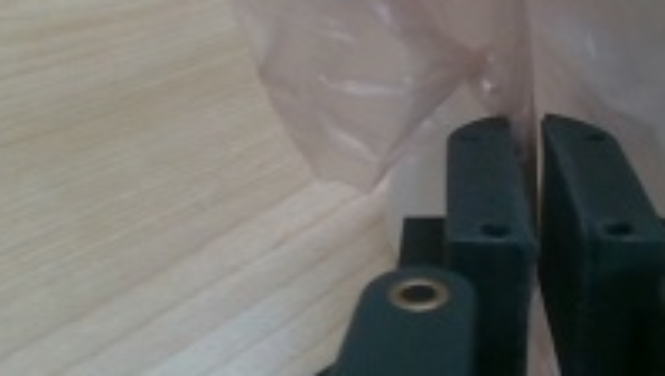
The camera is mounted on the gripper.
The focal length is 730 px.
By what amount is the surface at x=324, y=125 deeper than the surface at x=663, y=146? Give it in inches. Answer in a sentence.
It's 3.7 inches deeper.
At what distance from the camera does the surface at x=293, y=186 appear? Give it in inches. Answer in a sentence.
Its depth is about 8.4 inches.
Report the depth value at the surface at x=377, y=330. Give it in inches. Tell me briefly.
About 2.7 inches.
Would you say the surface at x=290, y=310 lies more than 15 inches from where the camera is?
Nope.
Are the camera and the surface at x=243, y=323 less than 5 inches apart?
Nope.
